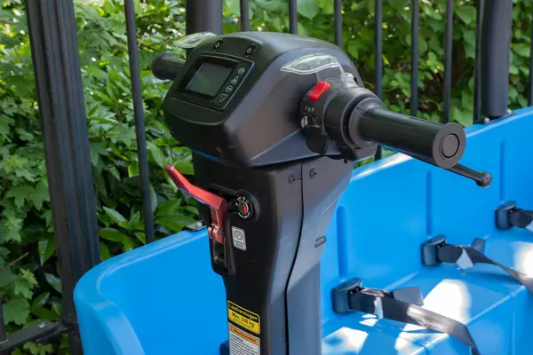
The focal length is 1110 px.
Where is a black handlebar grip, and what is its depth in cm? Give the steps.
Pixel: (413, 135)
Edges: (357, 120), (464, 150)
Span in the image = sqrt((464 - 357)^2 + (150 - 120)^2) = 111 px
Physical span ≈ 11.2 cm
Distance from the camera = focal length * physical span / span in the image = 1110 * 11.2 / 111 = 112.0 cm
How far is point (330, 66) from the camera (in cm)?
123.1
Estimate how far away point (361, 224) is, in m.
1.895
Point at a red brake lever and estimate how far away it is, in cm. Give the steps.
Pixel: (205, 200)
Edges: (169, 164), (225, 238)
Span in the image = sqrt((225 - 169)^2 + (238 - 164)^2) = 93 px
Physical span ≈ 10.9 cm
Distance from the camera = focal length * physical span / span in the image = 1110 * 10.9 / 93 = 130.1 cm
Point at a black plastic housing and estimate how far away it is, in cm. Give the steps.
Pixel: (249, 99)
Edges: (186, 145), (332, 44)
Span in the image = sqrt((332 - 186)^2 + (145 - 44)^2) = 178 px
Physical span ≈ 19.6 cm
Distance from the camera = focal length * physical span / span in the image = 1110 * 19.6 / 178 = 122.2 cm
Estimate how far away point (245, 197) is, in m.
1.281
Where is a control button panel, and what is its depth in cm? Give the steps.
Pixel: (210, 77)
Edges: (175, 98), (250, 60)
Span in the image = sqrt((250 - 175)^2 + (98 - 60)^2) = 84 px
Physical span ≈ 9.5 cm
Distance from the camera = focal length * physical span / span in the image = 1110 * 9.5 / 84 = 125.5 cm
